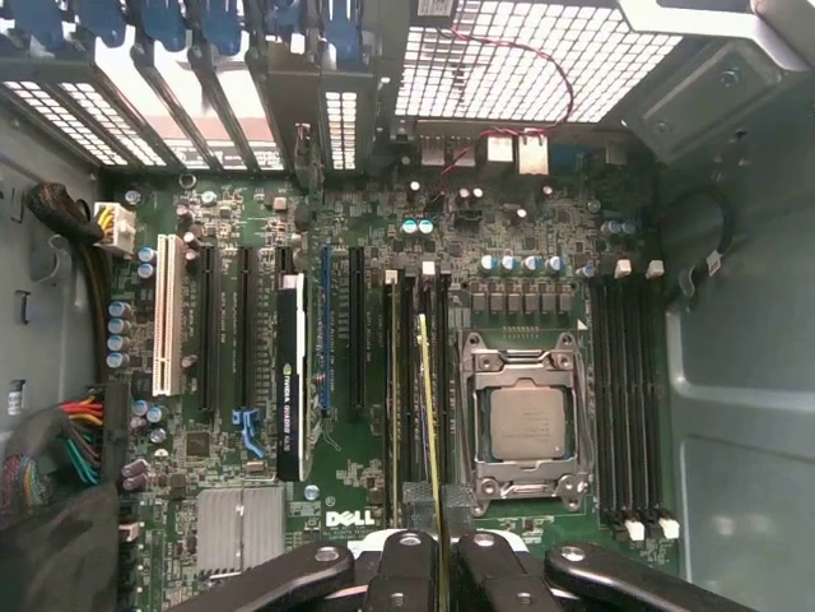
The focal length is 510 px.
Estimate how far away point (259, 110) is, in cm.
21.8
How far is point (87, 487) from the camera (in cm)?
23.1
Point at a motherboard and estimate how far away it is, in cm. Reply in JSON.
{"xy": [278, 347], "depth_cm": 21.6}
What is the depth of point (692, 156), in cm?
25.3
